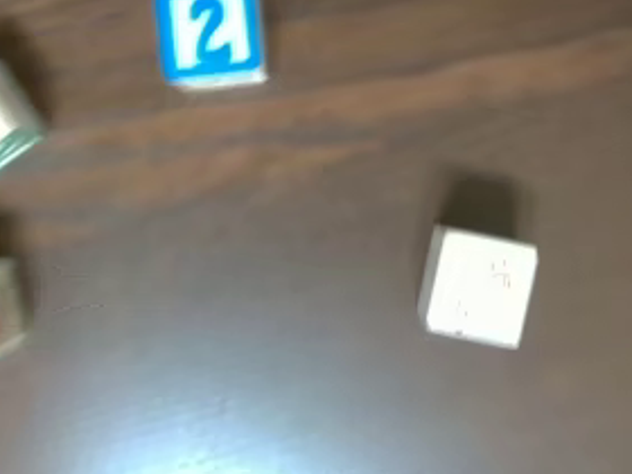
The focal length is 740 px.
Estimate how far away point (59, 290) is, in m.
0.261
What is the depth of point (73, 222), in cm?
25.9
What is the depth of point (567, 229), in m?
0.255
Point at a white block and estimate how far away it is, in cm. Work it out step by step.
Location: (481, 267)
Edge pixels: (426, 277), (530, 299)
Apparent span = sqrt((530 - 426)**2 + (299 - 277)**2) = 106 px
Actual span ~ 3.3 cm
Distance from the camera = focal length * actual span / apparent span = 740 * 3.3 / 106 = 23.0 cm
